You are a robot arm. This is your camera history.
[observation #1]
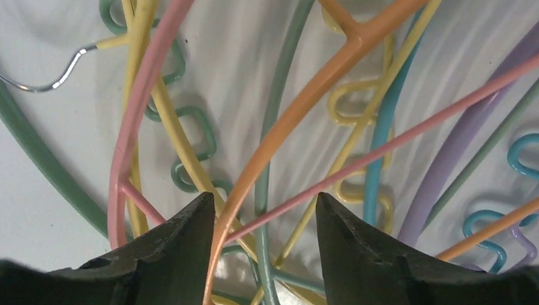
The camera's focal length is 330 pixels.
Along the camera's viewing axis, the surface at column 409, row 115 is 18 centimeters out.
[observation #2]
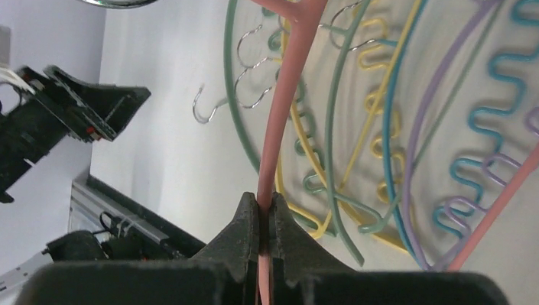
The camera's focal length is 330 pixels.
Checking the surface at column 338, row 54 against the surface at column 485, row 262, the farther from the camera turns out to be the surface at column 338, row 54.
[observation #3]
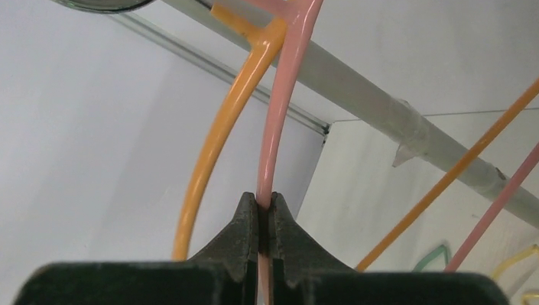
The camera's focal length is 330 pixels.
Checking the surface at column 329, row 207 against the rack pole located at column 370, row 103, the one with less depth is the rack pole located at column 370, row 103.
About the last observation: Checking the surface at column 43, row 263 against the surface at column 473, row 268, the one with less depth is the surface at column 473, row 268.
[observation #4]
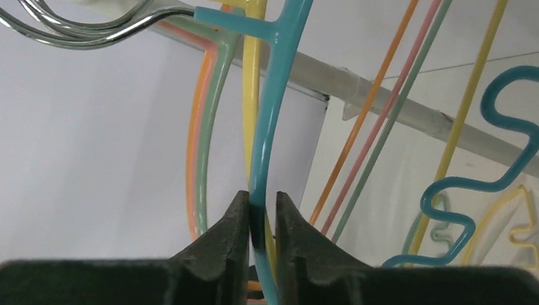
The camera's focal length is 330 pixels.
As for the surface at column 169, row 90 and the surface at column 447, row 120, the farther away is the surface at column 169, row 90.
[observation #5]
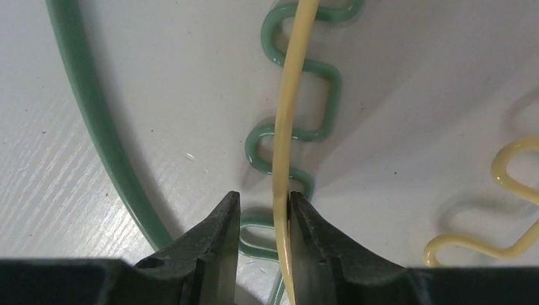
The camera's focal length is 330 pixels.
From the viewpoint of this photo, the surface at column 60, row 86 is 14 centimeters away.
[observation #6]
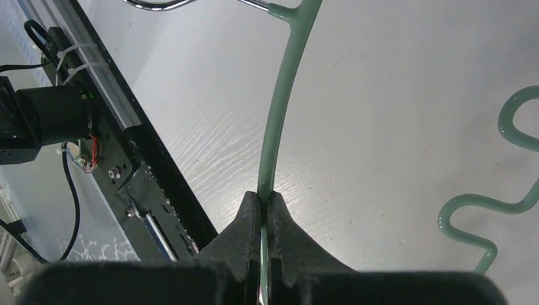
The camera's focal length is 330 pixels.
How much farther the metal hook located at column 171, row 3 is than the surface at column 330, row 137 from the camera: 5 centimeters.
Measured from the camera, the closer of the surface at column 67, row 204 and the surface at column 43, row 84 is the surface at column 43, row 84.
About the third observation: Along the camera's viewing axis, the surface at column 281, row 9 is 11 centimeters out.
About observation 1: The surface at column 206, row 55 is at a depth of 18 centimeters.
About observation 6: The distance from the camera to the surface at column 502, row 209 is 17 centimeters.
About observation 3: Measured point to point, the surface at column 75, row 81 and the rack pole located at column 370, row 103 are 72 centimeters apart.
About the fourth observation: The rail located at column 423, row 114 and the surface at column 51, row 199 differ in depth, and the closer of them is the rail located at column 423, row 114.
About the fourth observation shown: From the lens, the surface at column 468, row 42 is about 52 centimeters away.
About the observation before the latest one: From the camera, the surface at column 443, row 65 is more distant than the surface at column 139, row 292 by 8 centimeters.
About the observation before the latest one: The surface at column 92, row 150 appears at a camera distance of 16 centimeters.
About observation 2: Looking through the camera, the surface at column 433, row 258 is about 32 centimeters away.
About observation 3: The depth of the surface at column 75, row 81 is 71 centimeters.
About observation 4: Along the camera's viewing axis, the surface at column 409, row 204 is 60 centimeters out.
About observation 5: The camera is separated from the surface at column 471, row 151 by 13 centimeters.
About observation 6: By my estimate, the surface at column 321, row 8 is 20 centimeters from the camera.
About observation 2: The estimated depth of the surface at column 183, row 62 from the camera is 55 centimeters.
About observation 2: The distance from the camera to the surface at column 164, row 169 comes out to 58 centimeters.
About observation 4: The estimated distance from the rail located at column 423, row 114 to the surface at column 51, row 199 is 79 centimeters.
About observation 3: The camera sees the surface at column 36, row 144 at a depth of 68 centimeters.
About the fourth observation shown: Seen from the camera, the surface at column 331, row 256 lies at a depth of 8 centimeters.
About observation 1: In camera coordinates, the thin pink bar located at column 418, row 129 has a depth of 18 centimeters.
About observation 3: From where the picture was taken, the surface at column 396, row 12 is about 42 centimeters away.
